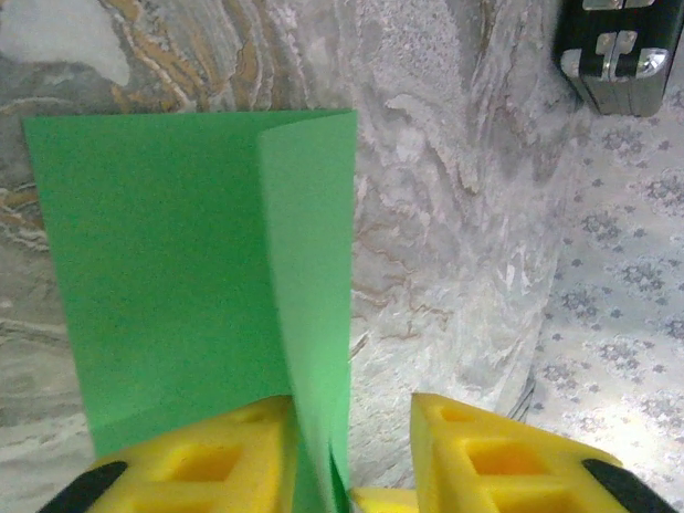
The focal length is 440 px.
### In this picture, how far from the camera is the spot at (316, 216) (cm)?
13cm

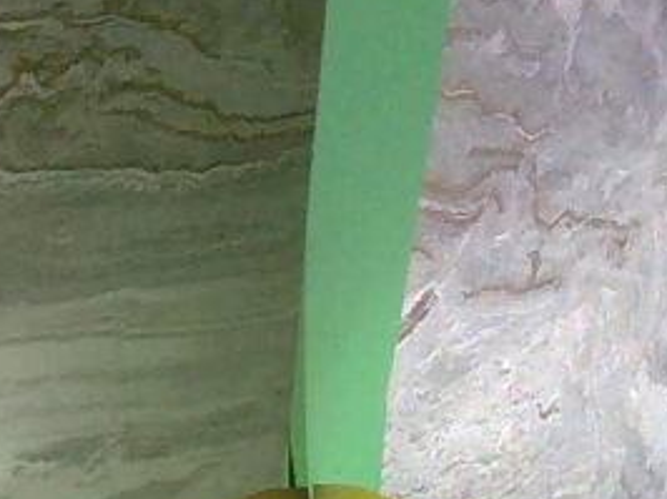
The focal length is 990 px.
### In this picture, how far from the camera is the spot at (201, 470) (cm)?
15cm

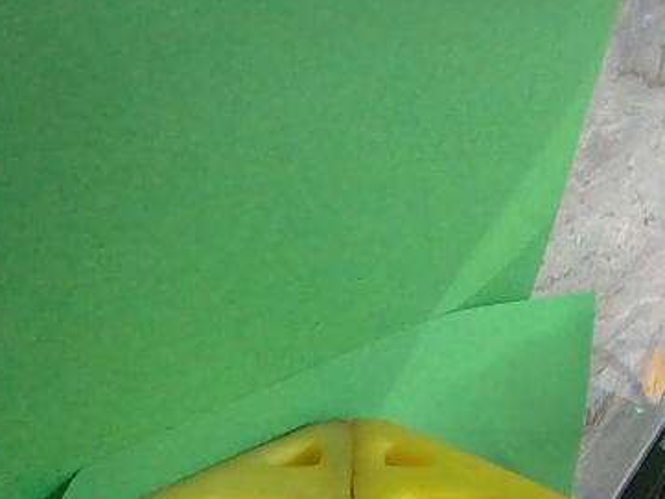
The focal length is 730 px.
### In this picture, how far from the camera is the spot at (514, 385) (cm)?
12cm

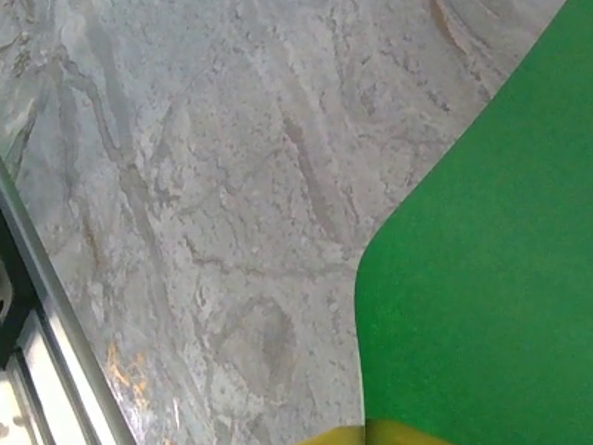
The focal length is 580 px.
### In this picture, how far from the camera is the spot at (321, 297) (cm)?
16cm

